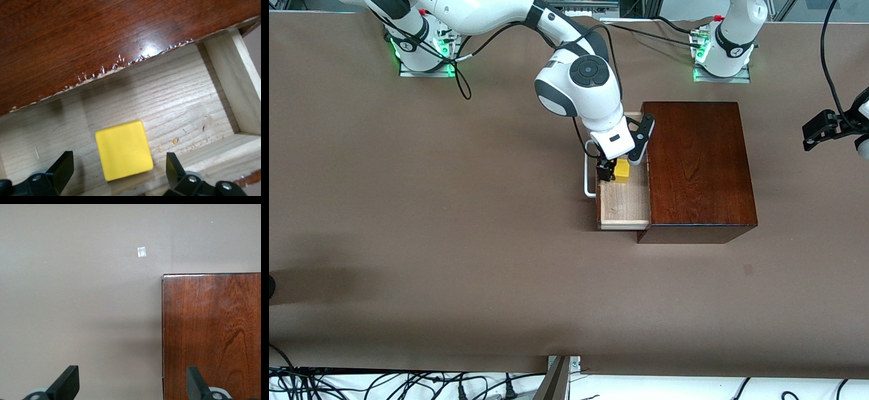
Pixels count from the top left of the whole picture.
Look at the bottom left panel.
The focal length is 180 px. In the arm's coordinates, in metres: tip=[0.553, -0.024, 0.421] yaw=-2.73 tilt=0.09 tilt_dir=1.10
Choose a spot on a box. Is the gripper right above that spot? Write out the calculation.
Box: pixel (228, 338)
Spot straight below the gripper: (151, 302)
Offset right in the image ≈ 0.167 m
Offset up in the image ≈ -0.045 m
Image right, in the arm's axes = (cos(yaw), sin(yaw)) = (cos(-2.73), sin(-2.73)) = (-0.916, -0.400)
Image up, in the arm's axes = (-sin(yaw), cos(yaw)) = (0.400, -0.916)
Move = offset right · image right + offset up · image up = 0.167 · (-0.916, -0.400) + (-0.045) · (0.400, -0.916) = (-0.171, -0.026) m
New position = tip + move = (0.553, -0.024) + (-0.171, -0.026) = (0.382, -0.050) m
Length of the move = √((-0.171)² + (-0.026)²) = 0.173 m
Lined up (within 0.02 m)? 0.173 ≥ 0.02, so no
